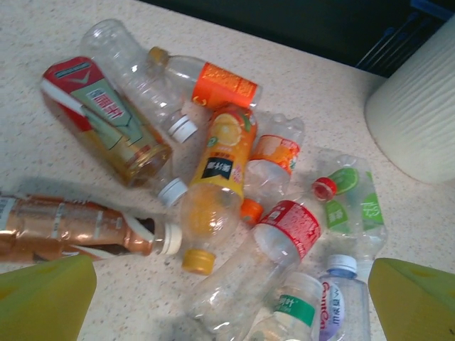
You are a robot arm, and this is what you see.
**Question:** Suppose a robot must pull the brown-labelled bottle at <41, 227>, not push it, so it lines up with the image centre. Which side of the brown-labelled bottle at <41, 227> should the gripper hold, right or left?
A. left
B. right
**Answer:** B. right

**Question:** Pick the item nearer the photo's left edge: the brown-labelled bottle at <41, 227> or the yellow cap at <197, 261>?
A. the brown-labelled bottle
B. the yellow cap
**Answer:** A. the brown-labelled bottle

